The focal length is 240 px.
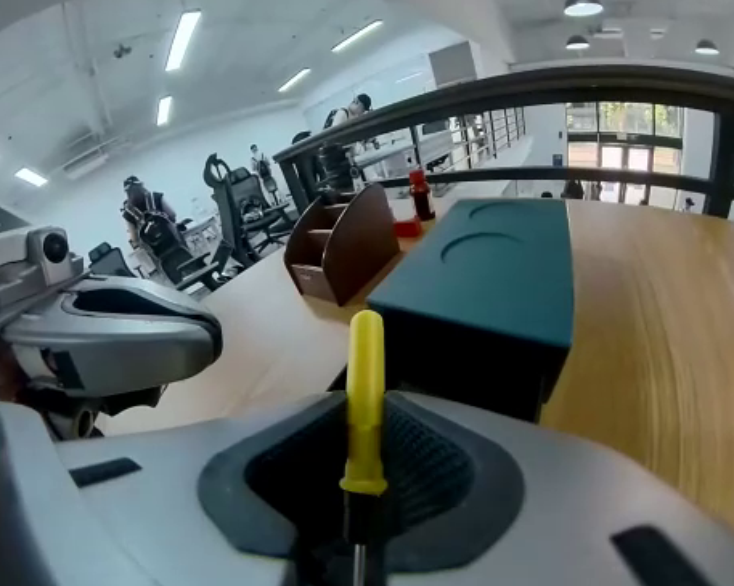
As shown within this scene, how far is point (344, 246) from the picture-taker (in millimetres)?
308

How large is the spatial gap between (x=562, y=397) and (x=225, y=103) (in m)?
6.729

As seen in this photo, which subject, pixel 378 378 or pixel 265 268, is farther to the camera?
pixel 265 268

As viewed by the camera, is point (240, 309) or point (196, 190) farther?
point (196, 190)

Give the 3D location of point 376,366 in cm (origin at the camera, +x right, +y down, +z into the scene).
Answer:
(0.5, 3.5, 11.4)

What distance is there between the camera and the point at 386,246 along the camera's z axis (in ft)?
1.229

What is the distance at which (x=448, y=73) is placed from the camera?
11.248ft

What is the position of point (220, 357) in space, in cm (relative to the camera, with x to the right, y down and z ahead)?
(-20.6, 9.4, 30.7)

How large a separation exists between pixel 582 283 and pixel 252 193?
3.488m

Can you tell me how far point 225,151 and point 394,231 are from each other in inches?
240.22

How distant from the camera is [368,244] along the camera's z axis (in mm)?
343

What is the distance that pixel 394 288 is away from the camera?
206 mm

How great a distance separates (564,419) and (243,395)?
297 mm

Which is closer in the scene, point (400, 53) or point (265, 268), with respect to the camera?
point (265, 268)

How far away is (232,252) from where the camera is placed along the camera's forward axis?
1.268 metres

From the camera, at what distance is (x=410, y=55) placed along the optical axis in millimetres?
3383

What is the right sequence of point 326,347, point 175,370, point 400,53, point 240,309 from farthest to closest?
point 400,53
point 240,309
point 326,347
point 175,370

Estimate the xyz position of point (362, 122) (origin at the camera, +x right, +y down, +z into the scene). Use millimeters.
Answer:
(-15, -552, 674)

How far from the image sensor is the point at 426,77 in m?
3.583

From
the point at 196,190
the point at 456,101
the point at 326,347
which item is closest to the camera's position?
the point at 326,347

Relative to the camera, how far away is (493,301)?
16.0cm

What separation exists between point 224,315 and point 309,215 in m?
0.241

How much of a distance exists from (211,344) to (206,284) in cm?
118.5
